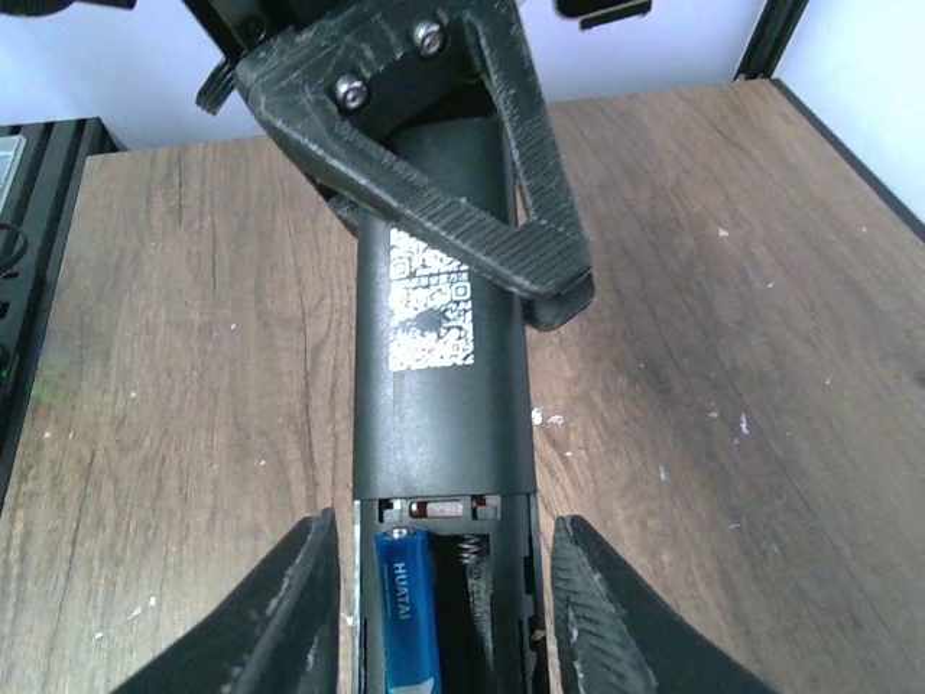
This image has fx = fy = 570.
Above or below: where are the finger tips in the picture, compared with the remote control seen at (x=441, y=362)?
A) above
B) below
B
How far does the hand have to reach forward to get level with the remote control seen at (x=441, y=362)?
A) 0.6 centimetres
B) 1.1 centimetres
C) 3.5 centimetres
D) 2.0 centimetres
C
